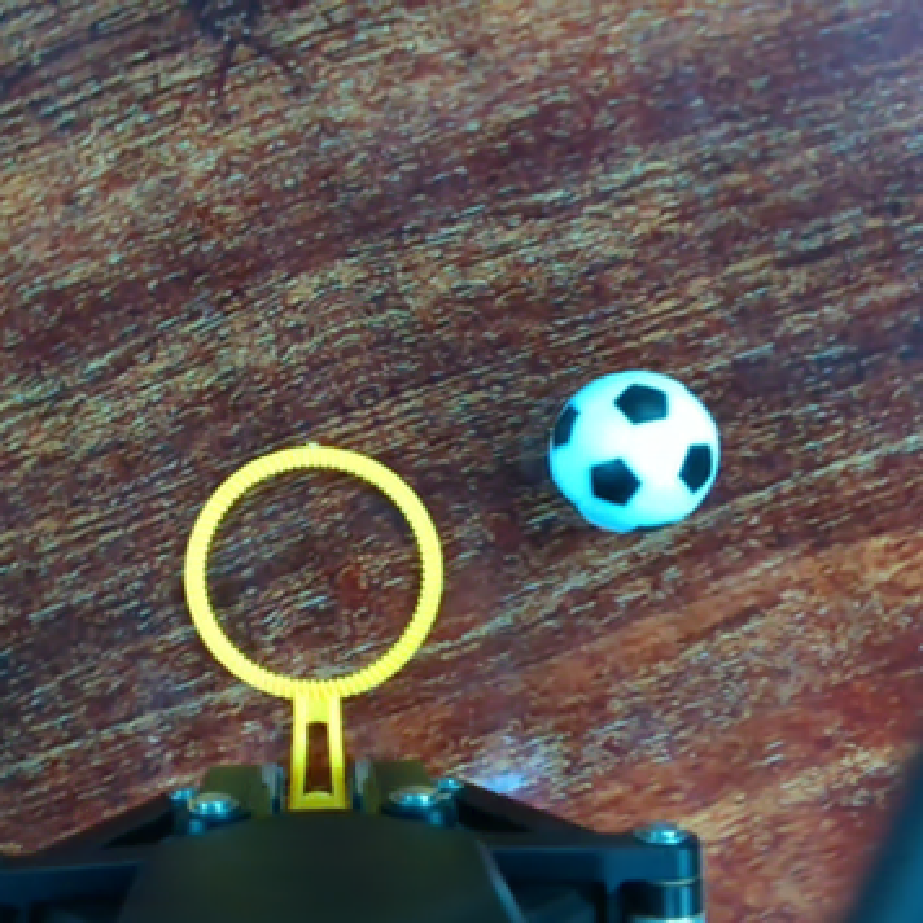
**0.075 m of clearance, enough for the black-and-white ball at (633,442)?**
yes

